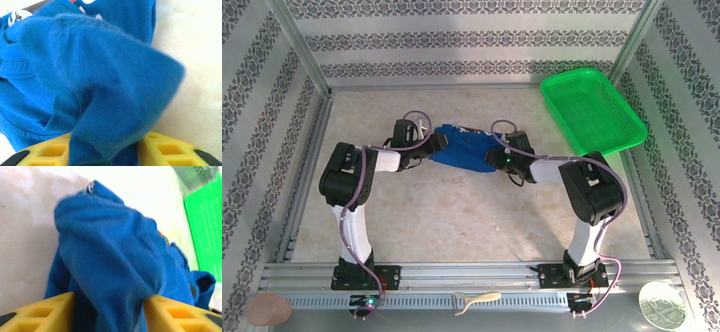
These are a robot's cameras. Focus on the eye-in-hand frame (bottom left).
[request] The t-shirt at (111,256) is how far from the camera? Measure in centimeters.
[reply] 7.7 cm
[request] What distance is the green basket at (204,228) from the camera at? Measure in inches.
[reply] 15.7 in
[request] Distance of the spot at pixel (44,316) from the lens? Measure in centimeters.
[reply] 7.2 cm
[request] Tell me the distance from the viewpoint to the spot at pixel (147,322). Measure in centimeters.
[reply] 8.5 cm
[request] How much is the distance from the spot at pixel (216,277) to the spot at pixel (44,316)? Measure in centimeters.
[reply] 50.7 cm
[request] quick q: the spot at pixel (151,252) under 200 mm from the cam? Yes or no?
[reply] Yes
